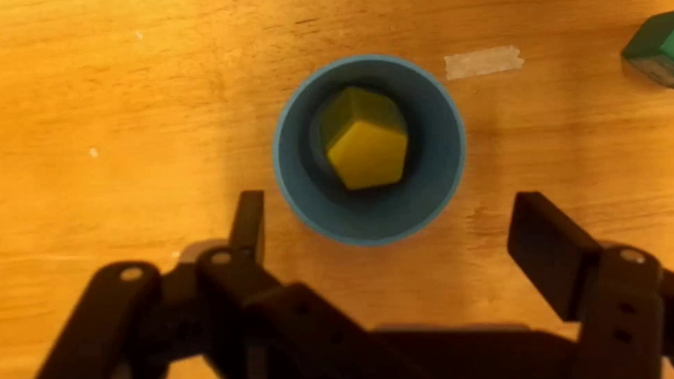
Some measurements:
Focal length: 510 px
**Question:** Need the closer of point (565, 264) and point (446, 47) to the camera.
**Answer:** point (565, 264)

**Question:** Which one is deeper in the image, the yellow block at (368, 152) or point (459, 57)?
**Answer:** point (459, 57)

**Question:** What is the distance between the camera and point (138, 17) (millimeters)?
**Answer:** 263 mm

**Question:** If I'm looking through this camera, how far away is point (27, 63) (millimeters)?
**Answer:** 267 mm

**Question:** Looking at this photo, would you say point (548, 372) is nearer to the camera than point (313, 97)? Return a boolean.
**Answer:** true

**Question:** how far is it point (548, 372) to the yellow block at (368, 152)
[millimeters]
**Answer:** 151 mm

